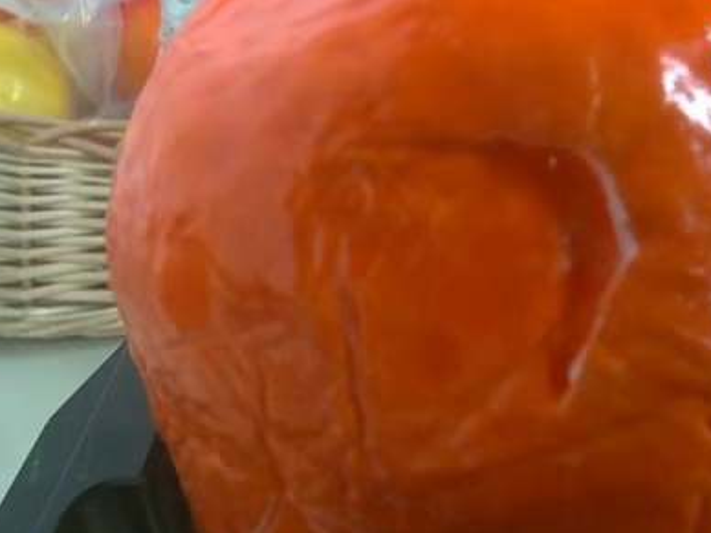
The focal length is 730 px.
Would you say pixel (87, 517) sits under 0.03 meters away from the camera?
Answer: No.
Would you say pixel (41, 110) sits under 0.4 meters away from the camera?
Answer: Yes.
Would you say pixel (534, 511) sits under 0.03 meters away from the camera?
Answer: No.
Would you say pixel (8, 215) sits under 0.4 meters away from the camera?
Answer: Yes.
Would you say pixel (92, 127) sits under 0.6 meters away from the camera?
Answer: Yes.
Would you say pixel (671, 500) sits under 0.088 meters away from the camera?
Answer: Yes.
